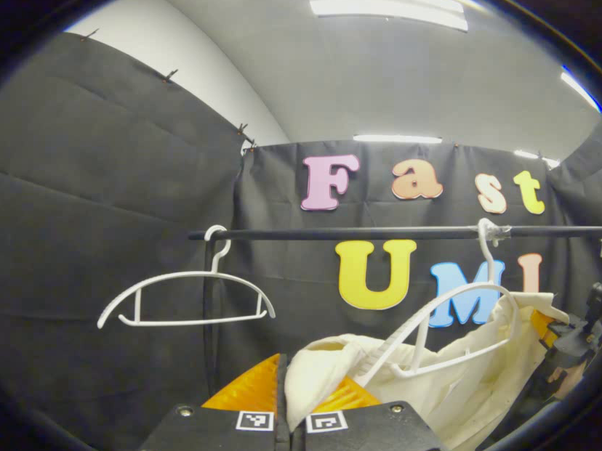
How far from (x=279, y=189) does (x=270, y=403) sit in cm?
136.1

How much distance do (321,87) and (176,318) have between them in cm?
263.6

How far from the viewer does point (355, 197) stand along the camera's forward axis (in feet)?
4.053

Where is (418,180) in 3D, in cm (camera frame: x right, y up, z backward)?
(65.3, 29.0, -115.6)

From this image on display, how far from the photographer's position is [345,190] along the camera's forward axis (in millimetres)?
1266

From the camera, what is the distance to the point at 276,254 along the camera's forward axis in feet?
3.695

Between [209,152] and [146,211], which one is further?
[209,152]

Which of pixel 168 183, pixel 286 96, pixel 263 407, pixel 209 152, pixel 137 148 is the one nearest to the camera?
pixel 263 407

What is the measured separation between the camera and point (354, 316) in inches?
35.29

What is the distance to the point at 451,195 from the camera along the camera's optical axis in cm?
104.6

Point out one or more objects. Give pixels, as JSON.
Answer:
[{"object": "white hanger", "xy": [442, 328]}, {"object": "cream garment", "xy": [464, 386]}]

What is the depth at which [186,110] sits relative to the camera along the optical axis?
110.1cm

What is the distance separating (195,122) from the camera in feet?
3.849

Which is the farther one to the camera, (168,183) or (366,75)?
(366,75)

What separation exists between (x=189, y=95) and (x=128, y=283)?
4.160 ft

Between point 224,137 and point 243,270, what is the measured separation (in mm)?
1002

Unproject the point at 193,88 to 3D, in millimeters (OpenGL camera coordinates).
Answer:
(-773, 1169, -1300)

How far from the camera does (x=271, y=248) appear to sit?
115.0 centimetres
